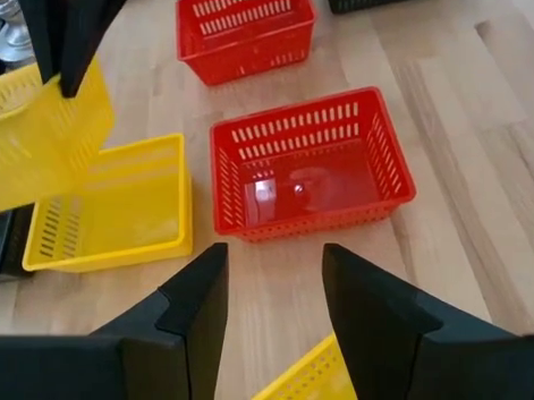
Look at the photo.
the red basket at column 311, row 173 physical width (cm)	14.9
